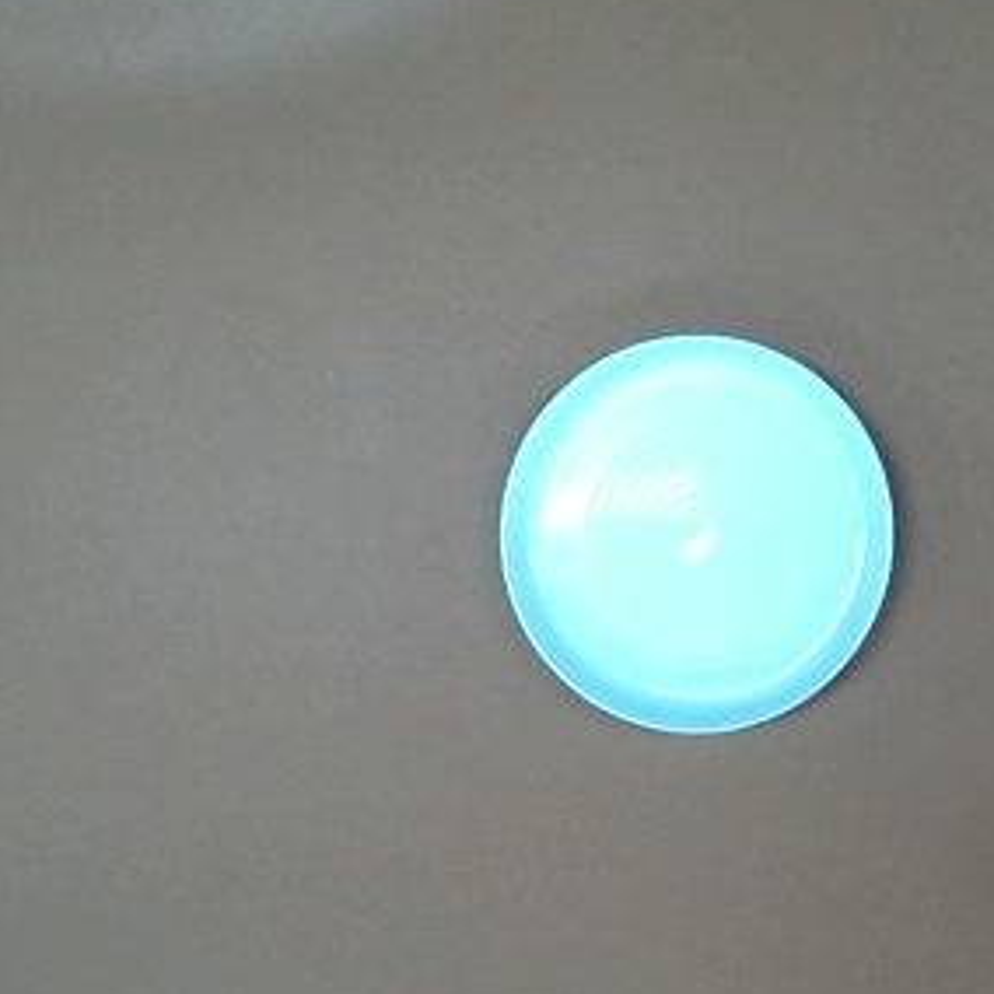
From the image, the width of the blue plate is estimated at 18 centimeters.
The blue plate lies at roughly 64 centimeters from the camera.
